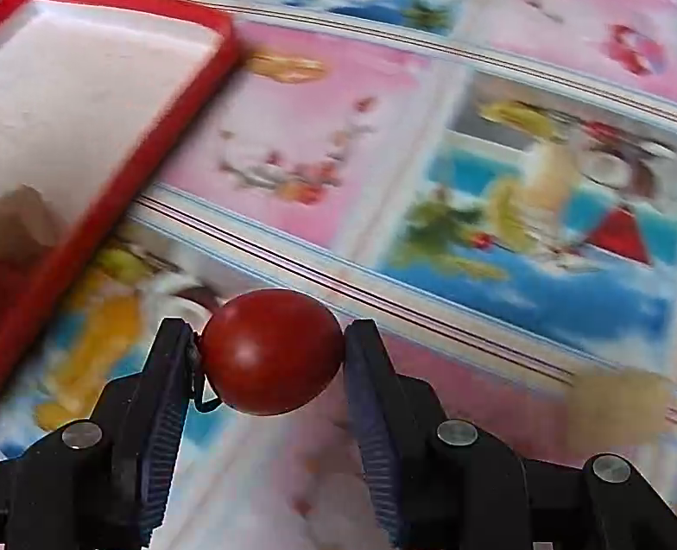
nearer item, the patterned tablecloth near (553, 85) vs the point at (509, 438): point at (509, 438)
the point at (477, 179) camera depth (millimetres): 227
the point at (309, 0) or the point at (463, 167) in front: point at (463, 167)
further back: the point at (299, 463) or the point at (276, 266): point at (276, 266)
